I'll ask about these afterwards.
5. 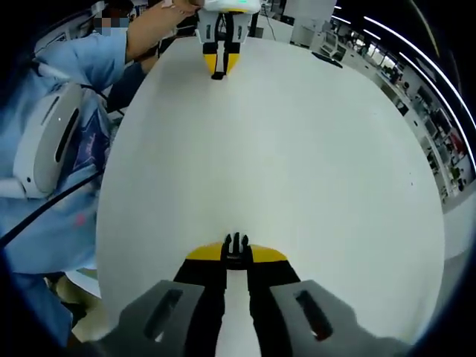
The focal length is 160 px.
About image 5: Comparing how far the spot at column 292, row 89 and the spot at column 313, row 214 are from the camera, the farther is the spot at column 292, row 89.
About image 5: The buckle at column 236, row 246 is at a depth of 12.9 centimetres.
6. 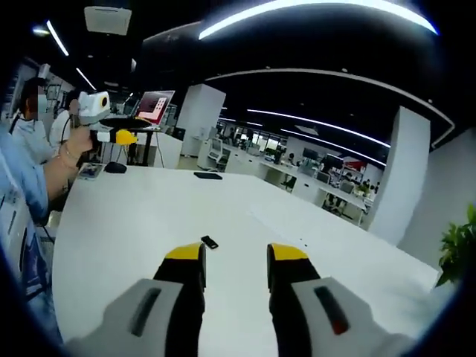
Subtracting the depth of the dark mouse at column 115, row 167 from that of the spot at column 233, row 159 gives 265.3 centimetres.
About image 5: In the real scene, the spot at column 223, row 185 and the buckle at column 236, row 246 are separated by 6.3 centimetres, point to point.
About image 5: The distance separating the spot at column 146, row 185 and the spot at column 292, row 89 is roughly 29.9 centimetres.
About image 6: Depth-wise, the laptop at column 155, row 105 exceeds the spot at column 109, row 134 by 57.1 centimetres.
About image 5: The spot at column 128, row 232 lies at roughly 12.3 centimetres from the camera.
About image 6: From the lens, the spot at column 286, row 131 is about 430.9 centimetres away.
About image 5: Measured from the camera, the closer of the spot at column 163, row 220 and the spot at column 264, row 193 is the spot at column 163, row 220.
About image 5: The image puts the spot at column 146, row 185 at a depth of 14.8 centimetres.
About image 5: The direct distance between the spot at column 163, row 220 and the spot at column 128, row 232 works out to 4.3 centimetres.
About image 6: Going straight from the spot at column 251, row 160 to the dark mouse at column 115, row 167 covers 251.6 centimetres.
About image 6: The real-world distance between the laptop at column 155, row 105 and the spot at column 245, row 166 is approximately 224.3 centimetres.
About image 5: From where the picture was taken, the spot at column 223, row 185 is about 15.8 centimetres away.
